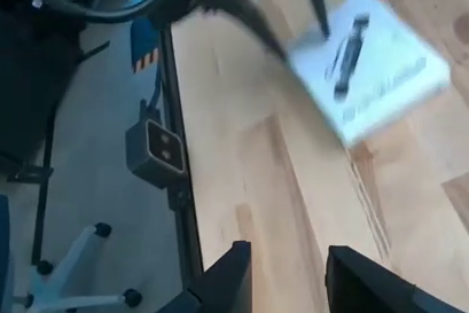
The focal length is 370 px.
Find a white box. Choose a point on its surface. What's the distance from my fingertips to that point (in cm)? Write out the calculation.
Where the fingertips would meet: at (295, 255), depth ≈ 10.9 cm
White box: at (400, 75), depth ≈ 26.1 cm
Forward = object depth − fingertip depth = 26.1 − 10.9 = 15.2 cm
Right of the fingertips ≈ 8.9 cm
Down from the fingertips ≈ -10.1 cm
Distance = √(forward² + right² + down²) = √(15.2² + 8.9² + (-10.1)²) = 20.3 cm
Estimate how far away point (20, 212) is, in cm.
210.6
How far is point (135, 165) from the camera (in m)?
0.31
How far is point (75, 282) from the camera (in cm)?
163.7
